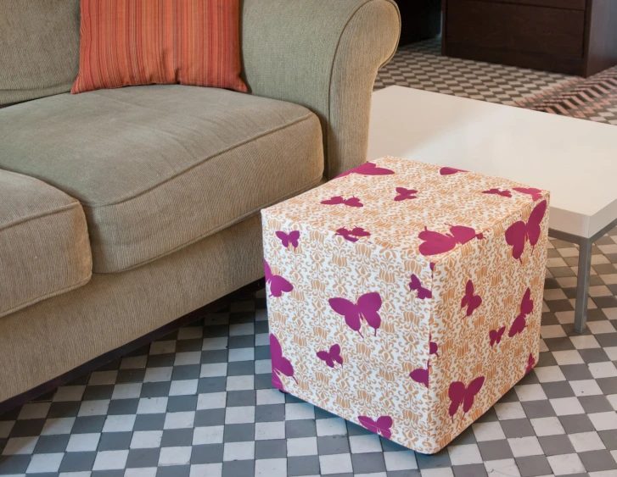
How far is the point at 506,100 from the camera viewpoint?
11.0 ft

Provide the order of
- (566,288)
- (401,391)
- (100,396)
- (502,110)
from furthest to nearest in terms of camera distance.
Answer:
1. (502,110)
2. (566,288)
3. (100,396)
4. (401,391)

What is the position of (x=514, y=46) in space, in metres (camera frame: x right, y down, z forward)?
(1.01, -0.94, 3.86)

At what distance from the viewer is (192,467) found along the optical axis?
1393 millimetres

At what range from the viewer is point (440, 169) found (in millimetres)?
1572

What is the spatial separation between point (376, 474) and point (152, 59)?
1.15 metres

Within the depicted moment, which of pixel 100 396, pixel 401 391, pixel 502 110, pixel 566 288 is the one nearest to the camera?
pixel 401 391

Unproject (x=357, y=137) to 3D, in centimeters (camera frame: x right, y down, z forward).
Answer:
(12, -24, 188)

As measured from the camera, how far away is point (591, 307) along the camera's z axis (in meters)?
1.82

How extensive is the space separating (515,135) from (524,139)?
36 millimetres

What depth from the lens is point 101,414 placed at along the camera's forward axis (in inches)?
60.9

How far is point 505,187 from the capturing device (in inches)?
57.4

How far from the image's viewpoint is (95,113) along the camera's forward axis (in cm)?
175

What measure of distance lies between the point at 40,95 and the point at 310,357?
1.03m

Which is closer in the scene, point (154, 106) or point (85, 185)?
point (85, 185)

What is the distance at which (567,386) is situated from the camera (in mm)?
1557

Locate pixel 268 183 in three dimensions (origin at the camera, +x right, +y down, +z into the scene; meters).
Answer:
(-0.08, -0.12, 1.68)

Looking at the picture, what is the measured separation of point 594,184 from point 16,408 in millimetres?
1315

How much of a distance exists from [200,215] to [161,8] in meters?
0.66

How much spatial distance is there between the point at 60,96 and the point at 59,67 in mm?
102

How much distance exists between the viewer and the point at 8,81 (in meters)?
1.93

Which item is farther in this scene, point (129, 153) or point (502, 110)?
point (502, 110)

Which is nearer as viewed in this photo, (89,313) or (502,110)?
(89,313)
